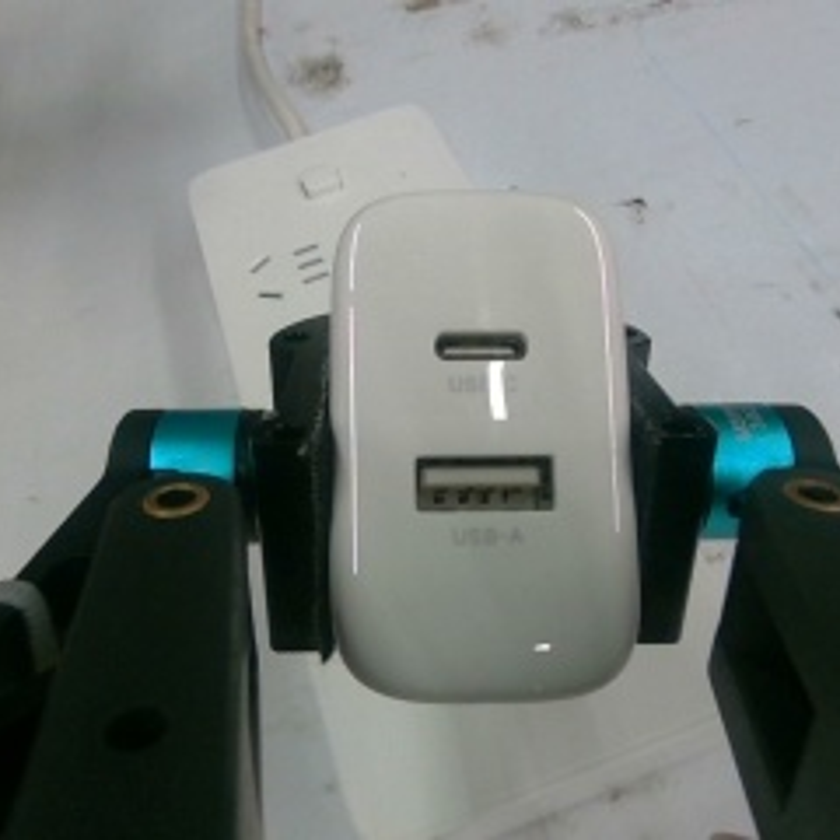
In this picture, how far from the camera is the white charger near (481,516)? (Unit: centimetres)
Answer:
8.4 cm.
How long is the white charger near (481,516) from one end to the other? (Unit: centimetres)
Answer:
Maybe 6.0 cm.
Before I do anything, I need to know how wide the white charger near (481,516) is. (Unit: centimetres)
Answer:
I'd put it at 3.3 cm.
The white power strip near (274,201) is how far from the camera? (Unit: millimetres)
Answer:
About 247 mm from the camera.
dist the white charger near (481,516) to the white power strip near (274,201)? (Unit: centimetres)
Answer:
Close to 18.8 cm.
